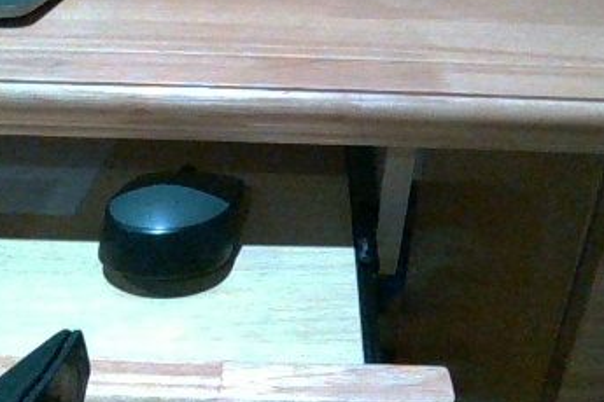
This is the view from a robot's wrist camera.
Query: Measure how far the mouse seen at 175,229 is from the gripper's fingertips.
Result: ~8.1 inches
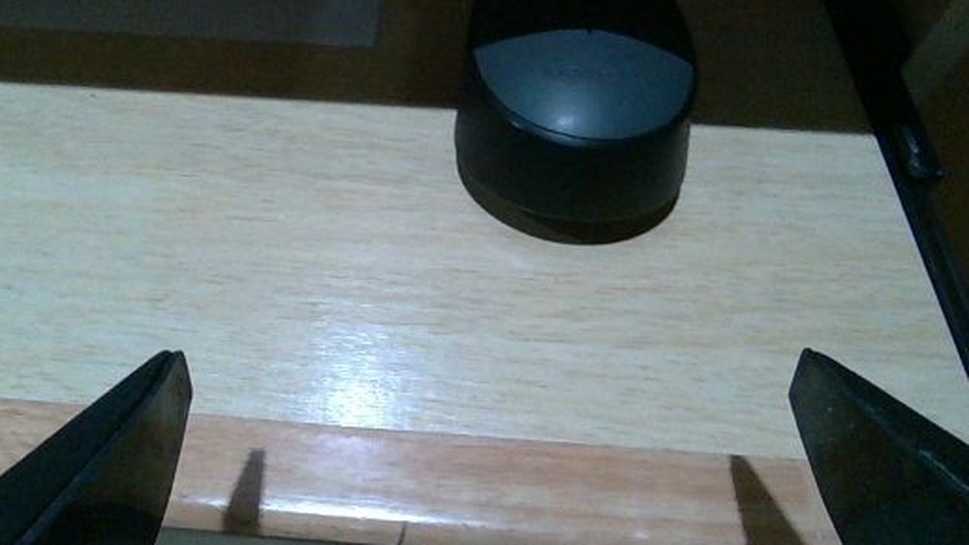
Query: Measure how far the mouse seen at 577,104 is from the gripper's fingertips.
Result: ~3.6 inches
